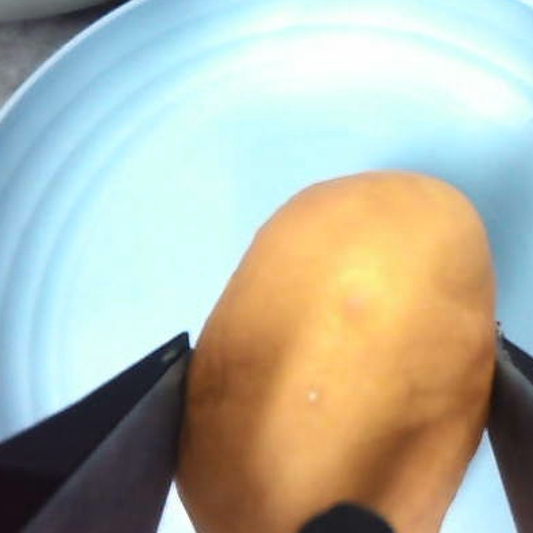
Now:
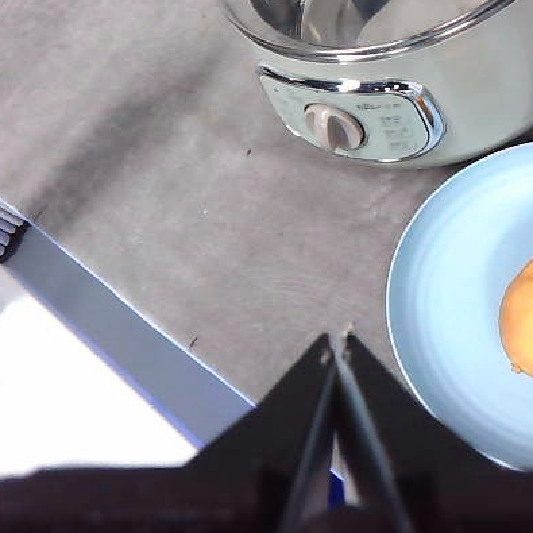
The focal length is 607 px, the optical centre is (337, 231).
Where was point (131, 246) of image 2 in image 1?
out of view
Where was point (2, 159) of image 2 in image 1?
out of view
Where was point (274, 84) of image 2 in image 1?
out of view
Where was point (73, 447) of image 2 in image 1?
out of view
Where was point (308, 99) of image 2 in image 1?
out of view
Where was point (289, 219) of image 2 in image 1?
out of view
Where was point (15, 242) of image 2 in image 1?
out of view
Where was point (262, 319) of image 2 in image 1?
out of view
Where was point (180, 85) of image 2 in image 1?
out of view
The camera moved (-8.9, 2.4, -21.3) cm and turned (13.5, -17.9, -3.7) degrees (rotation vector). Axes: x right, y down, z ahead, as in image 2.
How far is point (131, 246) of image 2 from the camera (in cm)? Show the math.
In image 1: out of view, so can't triangulate
Estimated depth ≈ 49.7 cm
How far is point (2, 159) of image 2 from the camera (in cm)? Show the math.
In image 1: out of view, so can't triangulate
Estimated depth ≈ 59.8 cm
